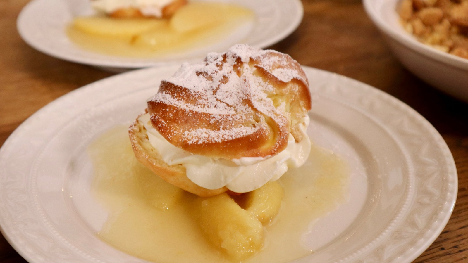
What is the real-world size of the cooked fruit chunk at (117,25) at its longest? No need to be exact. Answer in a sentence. The overall length of the cooked fruit chunk at (117,25) works out to 7 centimeters.
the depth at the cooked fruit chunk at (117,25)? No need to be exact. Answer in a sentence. The camera sees the cooked fruit chunk at (117,25) at a depth of 50 centimeters.
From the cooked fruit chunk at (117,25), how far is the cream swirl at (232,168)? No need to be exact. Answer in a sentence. A straight line from the cooked fruit chunk at (117,25) to the cream swirl at (232,168) would be 26 centimeters long.
